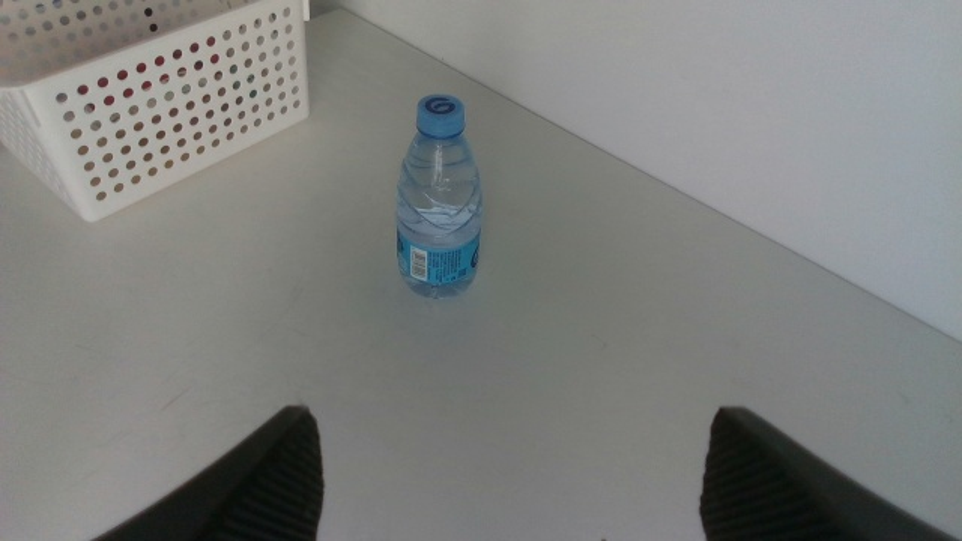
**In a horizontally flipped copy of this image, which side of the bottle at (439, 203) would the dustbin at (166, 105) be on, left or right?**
Right.

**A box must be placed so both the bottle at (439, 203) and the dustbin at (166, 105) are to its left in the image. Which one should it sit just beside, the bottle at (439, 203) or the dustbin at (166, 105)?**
The bottle.

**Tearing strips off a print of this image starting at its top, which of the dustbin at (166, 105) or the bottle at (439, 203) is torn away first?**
The dustbin.

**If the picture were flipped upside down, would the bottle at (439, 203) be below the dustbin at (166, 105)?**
No.

